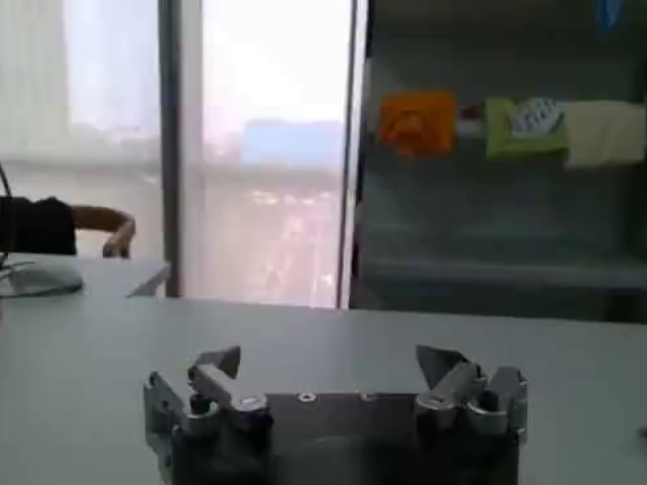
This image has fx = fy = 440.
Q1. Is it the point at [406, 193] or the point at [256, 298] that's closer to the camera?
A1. the point at [406, 193]

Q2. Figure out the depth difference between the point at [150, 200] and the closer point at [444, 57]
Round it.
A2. around 32 cm

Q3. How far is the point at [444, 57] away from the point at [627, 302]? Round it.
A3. around 100 cm

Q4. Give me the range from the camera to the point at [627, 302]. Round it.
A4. around 145 cm

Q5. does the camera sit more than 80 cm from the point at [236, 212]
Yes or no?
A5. yes

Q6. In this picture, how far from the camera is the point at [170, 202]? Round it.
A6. around 172 cm

